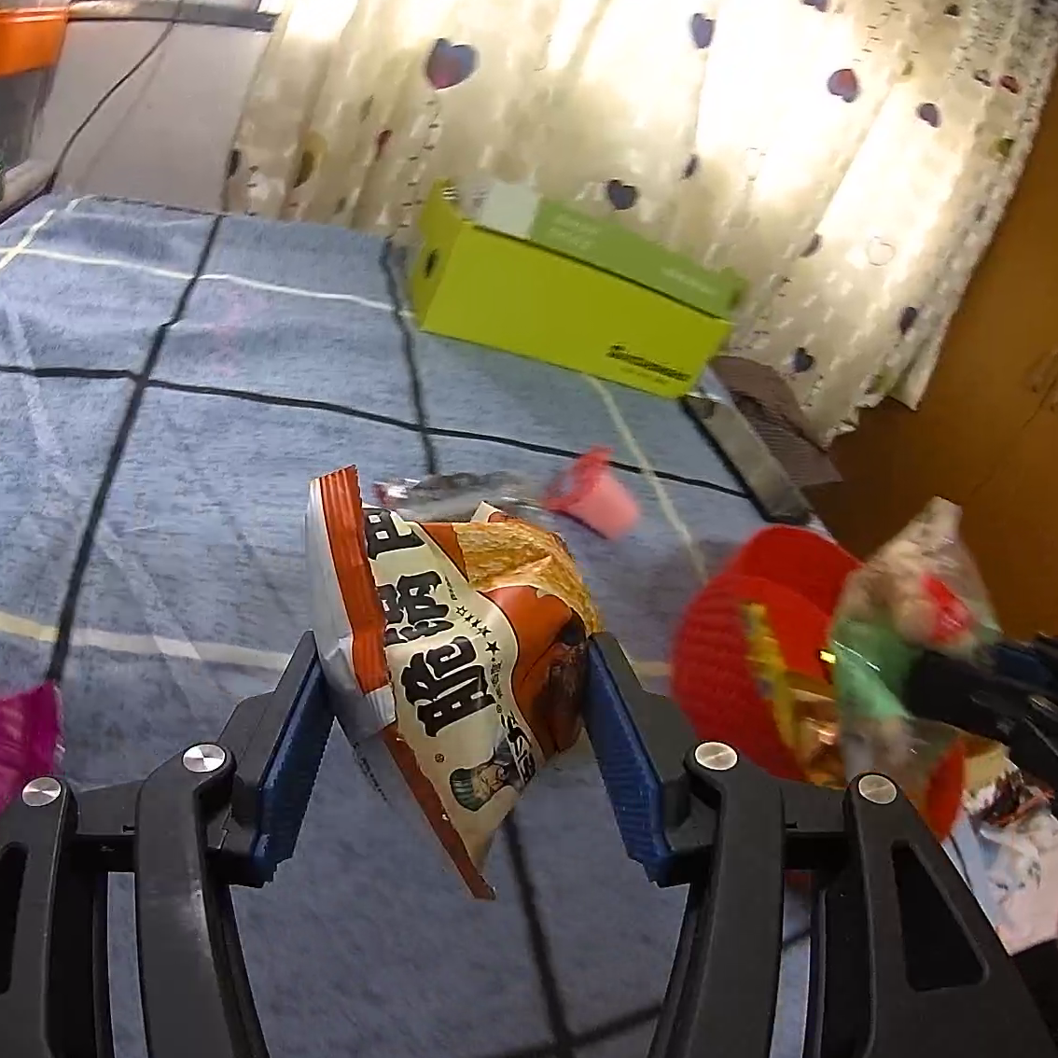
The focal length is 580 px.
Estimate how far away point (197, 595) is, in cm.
20.6
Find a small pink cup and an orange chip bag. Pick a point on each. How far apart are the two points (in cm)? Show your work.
Small pink cup: at (588, 491), depth ≈ 30.2 cm
Orange chip bag: at (453, 633), depth ≈ 10.2 cm
Difference across the image ≈ 7.8 cm
Depth difference = 30.2 - 10.2 = 20.0 cm
Distance = sqrt(difference across the image^2 + depth difference^2) = sqrt(7.8^2 + 20.0^2) = 21.5 cm
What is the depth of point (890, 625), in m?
0.131
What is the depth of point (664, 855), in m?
0.063
